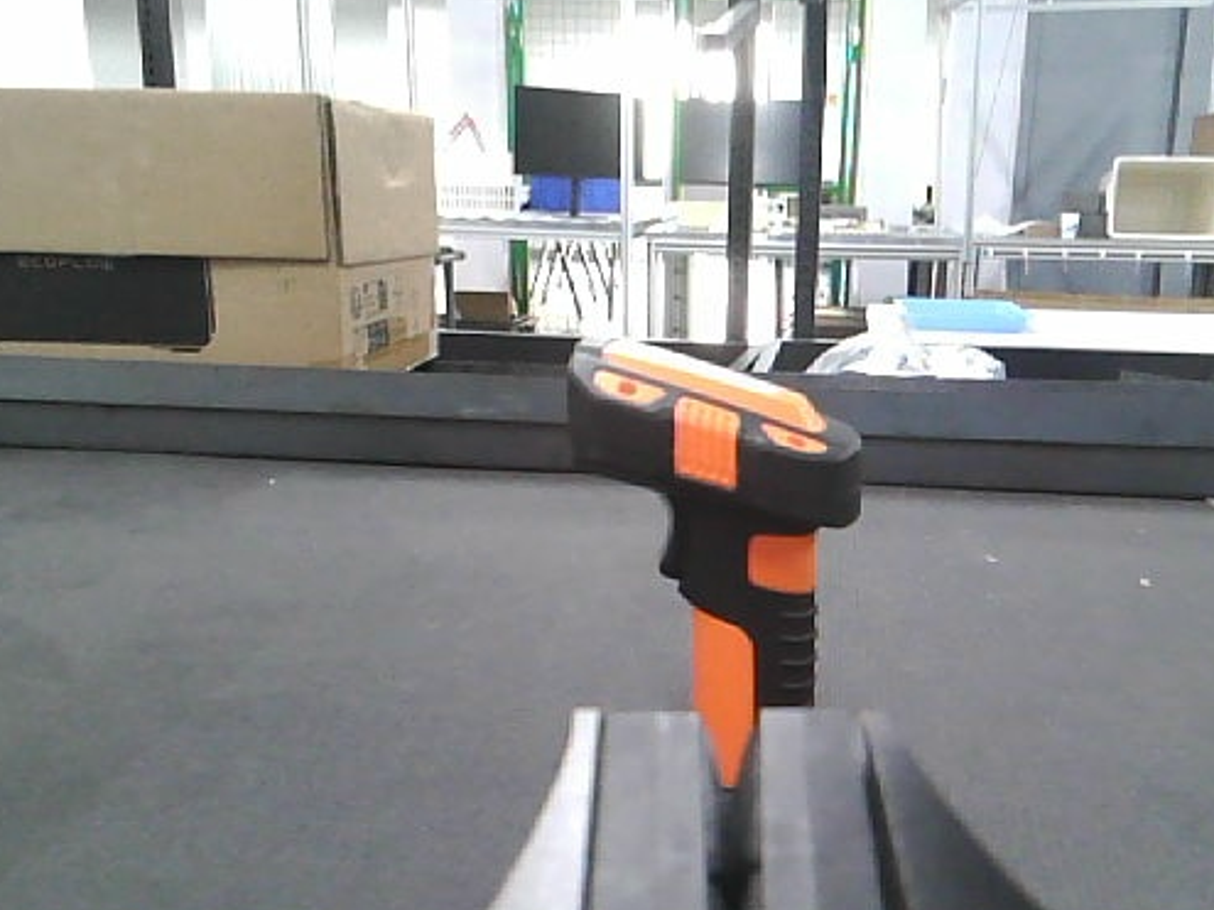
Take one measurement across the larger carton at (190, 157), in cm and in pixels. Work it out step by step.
True size ≈ 13.0 cm
Endpoints: (189, 255), (192, 93)
Size in pixels = √((192 − 189)² + (255 − 93)²) = 162 px
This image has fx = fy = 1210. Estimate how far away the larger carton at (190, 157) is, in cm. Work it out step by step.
Distance = focal length × true size / size in pixels = 1210 × 13.0 / 162 = 97.1 cm
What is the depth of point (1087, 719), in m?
0.564
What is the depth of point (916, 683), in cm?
60.3
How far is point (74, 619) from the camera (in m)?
0.675
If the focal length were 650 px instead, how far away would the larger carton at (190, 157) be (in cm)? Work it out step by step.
Distance = focal length × true size / size in pixels = 650 × 13.0 / 162 = 52.2 cm
